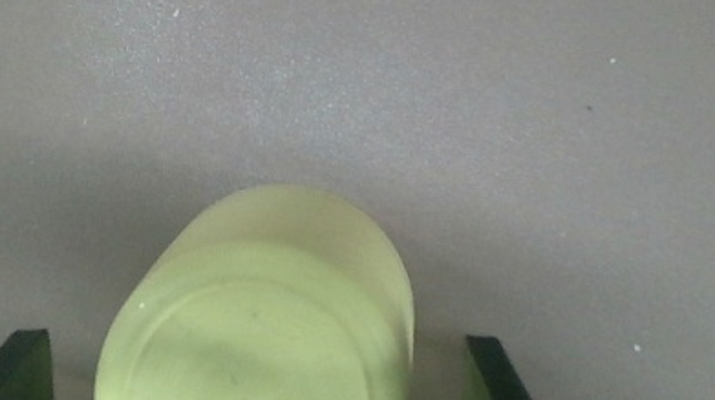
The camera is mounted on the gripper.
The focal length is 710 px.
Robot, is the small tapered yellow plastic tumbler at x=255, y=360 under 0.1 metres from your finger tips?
yes
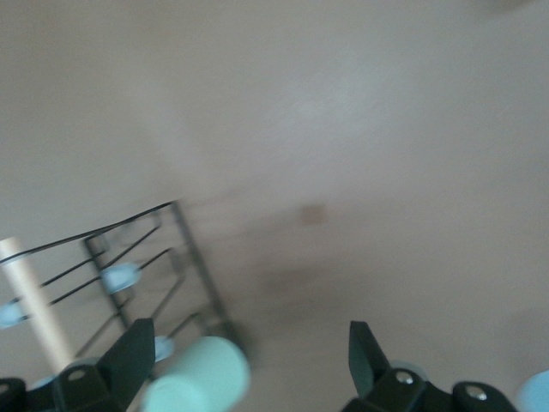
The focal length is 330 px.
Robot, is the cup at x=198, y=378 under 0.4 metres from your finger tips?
yes
